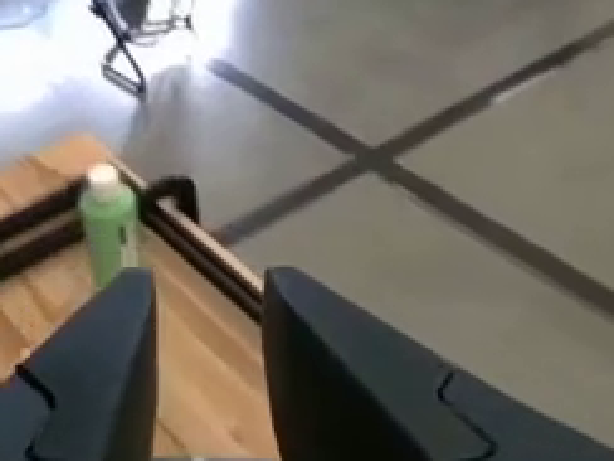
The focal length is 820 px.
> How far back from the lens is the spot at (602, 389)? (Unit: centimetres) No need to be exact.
185 centimetres.
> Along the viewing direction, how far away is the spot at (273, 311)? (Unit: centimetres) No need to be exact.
10 centimetres.
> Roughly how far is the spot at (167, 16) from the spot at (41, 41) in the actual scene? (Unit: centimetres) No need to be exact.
50 centimetres.
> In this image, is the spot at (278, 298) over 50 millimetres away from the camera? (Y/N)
Y.
